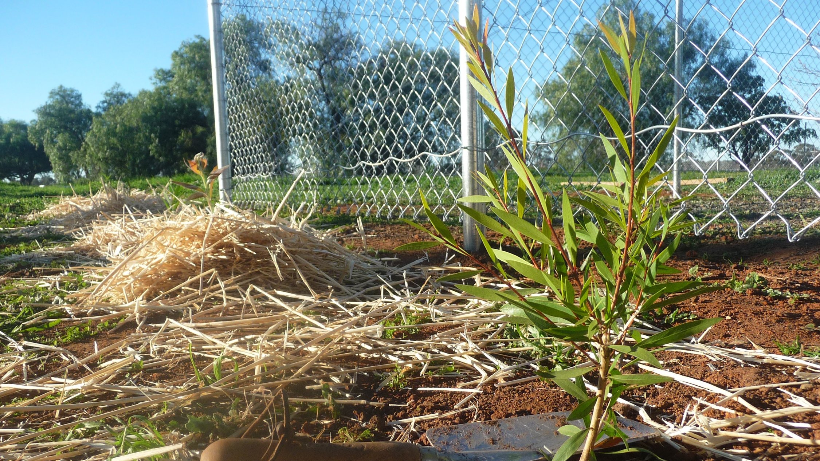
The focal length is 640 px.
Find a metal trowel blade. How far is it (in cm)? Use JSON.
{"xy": [519, 434], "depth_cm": 44.9}
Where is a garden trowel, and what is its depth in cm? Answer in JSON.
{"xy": [388, 456], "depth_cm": 40.3}
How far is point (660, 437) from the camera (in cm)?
43.7
